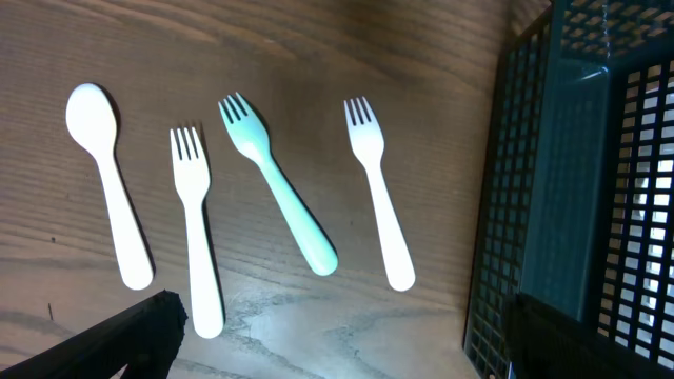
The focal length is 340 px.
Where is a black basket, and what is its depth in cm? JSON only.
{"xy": [576, 224], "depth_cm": 28.9}
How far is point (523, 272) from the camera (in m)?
0.20
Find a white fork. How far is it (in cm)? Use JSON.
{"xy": [191, 174], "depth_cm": 26.1}
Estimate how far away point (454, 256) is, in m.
0.28
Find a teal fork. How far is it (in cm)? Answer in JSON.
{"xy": [246, 131], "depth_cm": 25.8}
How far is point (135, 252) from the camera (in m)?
0.26
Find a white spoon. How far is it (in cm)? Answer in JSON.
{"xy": [90, 116], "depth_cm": 25.4}
